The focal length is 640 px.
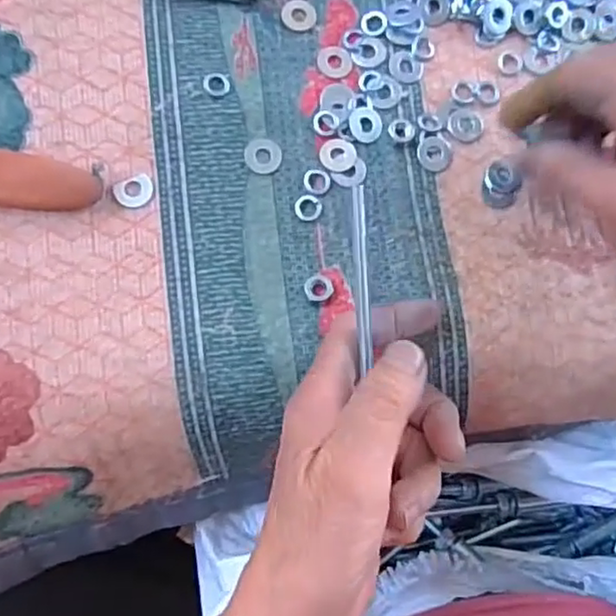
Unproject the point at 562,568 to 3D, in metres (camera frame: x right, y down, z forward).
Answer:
(0.154, 0.157, 0.386)

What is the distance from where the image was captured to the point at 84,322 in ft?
1.00

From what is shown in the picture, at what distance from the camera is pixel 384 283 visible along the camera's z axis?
12.43 inches

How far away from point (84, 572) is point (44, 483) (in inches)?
5.14

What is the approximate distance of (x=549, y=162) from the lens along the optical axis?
28.7cm

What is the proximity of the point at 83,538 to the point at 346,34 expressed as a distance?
0.978 feet

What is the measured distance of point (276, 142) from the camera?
326 millimetres

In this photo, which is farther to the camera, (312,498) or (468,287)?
(468,287)

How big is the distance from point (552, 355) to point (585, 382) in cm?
2.2

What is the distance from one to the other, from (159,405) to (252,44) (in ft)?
0.62

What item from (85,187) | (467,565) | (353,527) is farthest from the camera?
(467,565)

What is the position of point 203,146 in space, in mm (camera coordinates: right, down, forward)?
(-53, -82, 322)

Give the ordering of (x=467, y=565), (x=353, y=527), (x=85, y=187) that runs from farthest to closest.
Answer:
(x=467, y=565) > (x=85, y=187) > (x=353, y=527)

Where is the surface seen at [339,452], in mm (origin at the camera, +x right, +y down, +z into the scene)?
(12, 51, 229)

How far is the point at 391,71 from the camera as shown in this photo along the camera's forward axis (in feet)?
1.10

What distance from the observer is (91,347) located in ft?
0.99

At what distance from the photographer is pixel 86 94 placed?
0.32 metres

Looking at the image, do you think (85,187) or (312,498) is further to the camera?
(85,187)

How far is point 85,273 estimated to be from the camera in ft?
1.01

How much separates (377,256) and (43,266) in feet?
0.53

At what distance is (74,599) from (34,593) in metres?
0.02

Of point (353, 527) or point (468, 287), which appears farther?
point (468, 287)

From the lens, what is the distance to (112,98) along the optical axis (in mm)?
319
